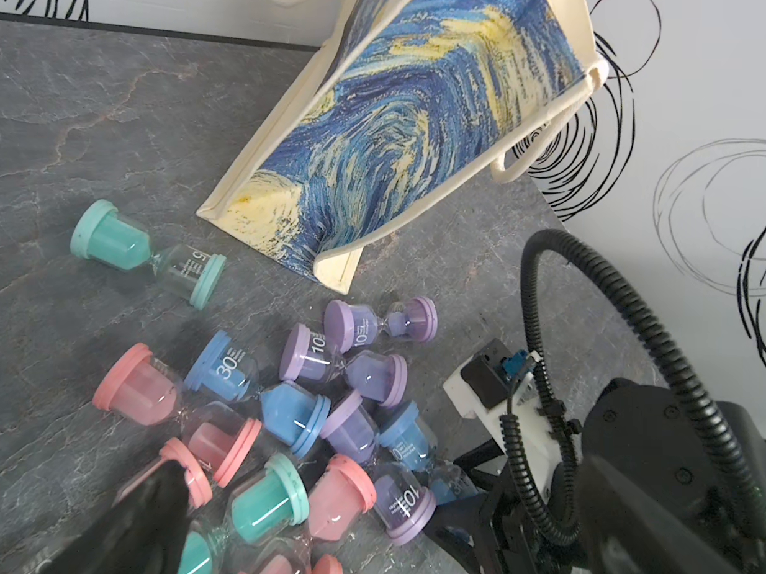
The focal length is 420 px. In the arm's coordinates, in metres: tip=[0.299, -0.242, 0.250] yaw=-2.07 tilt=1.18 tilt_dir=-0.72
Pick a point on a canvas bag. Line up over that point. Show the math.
Canvas bag: at (456, 63)
Going straight down, the gripper lands at: (202, 540)
Gap right in the picture ≈ 0.073 m
Gap up in the picture ≈ 0.245 m
Picture right, in the arm's axes = (cos(yaw), sin(yaw)) = (cos(-2.07), sin(-2.07)) = (-0.479, -0.878)
Picture up, in the arm's axes = (-sin(yaw), cos(yaw)) = (0.878, -0.479)
Move = gap right × picture right + gap up × picture up = 0.073 × (-0.479, -0.878) + 0.245 × (0.878, -0.479) = (0.180, -0.181) m
Goal = tip + move = (0.299, -0.242) + (0.180, -0.181) = (0.479, -0.423) m
Distance to move = √(0.180² + (-0.181)²) = 0.255 m
Lined up to begin with (within 0.02 m)? 0.255 ≥ 0.02, so no
